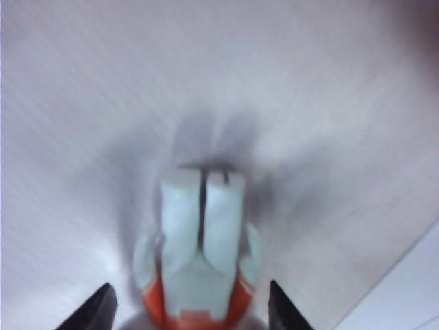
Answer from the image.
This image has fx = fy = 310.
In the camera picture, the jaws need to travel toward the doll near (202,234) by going up.
